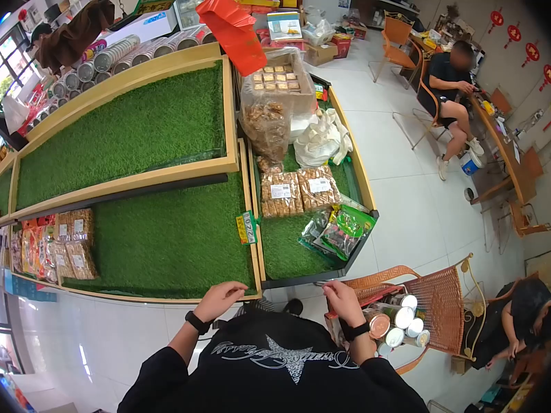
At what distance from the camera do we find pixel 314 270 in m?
0.837

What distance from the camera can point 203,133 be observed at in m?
0.460

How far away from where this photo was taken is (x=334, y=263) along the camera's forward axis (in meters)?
0.836

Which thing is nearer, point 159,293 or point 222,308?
point 222,308

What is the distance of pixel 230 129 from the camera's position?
42.1cm

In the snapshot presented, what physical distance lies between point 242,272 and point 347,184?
0.623 m

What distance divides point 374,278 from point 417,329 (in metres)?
0.315

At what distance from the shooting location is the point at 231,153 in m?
0.415

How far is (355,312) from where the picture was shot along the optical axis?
41.1 centimetres

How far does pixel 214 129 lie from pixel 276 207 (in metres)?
0.463

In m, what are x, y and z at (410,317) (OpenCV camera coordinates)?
(0.505, 0.415, 0.588)

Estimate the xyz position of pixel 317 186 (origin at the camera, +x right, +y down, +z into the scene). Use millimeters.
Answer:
(183, -88, 895)

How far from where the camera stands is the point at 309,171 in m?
0.932

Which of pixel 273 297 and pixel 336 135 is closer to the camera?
pixel 336 135

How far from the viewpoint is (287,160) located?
3.313 ft

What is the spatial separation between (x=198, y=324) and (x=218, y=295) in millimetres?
82

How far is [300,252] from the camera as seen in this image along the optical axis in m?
0.857

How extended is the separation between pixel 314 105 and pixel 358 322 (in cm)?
95.0

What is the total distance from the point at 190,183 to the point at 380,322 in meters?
0.759

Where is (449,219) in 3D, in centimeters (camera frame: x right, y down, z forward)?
(169.1, 13.7, 152.3)

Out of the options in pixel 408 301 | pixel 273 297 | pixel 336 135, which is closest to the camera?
pixel 408 301

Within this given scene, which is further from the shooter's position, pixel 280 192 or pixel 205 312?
pixel 280 192

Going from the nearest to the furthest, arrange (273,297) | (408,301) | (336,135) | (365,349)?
(365,349)
(408,301)
(336,135)
(273,297)
